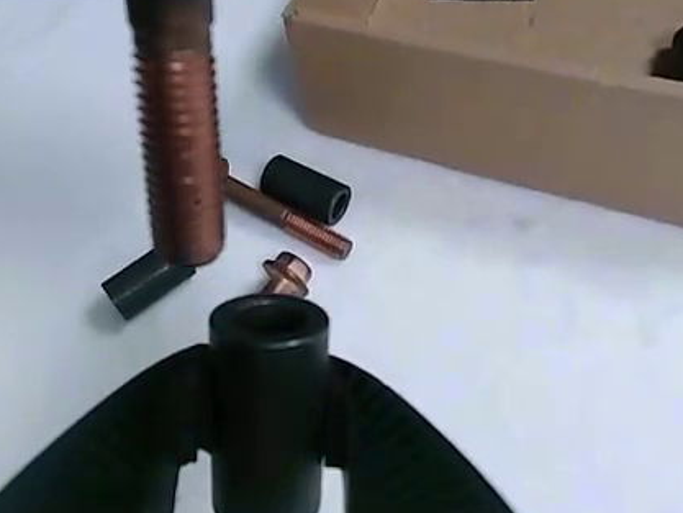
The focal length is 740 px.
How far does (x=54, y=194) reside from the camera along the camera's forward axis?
12.85 inches

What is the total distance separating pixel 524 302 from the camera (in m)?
0.280

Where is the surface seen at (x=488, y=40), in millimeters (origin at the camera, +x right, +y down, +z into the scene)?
(67, -99, 347)

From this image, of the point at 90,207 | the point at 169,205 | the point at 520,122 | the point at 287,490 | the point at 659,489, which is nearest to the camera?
the point at 169,205

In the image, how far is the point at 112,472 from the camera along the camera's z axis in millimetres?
98

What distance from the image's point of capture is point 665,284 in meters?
0.279

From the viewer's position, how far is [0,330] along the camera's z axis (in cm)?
29.3

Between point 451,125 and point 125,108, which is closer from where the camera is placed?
point 451,125

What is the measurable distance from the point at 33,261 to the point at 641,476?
0.809 ft

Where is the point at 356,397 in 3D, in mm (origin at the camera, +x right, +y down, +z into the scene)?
(2, 24, 125)

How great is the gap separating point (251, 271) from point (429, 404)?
0.292ft

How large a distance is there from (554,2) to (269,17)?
137 millimetres

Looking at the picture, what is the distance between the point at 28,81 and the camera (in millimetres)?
366

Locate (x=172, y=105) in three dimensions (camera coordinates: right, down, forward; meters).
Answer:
(-0.020, -0.018, 0.088)

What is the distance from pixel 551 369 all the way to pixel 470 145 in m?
0.092

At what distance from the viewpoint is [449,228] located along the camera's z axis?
0.299 m

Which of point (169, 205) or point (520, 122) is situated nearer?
point (169, 205)

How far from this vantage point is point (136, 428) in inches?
4.28

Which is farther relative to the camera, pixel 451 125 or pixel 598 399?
pixel 451 125

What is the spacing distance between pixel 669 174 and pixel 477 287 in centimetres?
7.7

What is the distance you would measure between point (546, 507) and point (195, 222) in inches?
7.40

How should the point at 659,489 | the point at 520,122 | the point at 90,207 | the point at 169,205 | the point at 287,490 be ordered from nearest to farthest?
the point at 169,205, the point at 287,490, the point at 659,489, the point at 520,122, the point at 90,207

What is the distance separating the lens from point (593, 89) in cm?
25.1
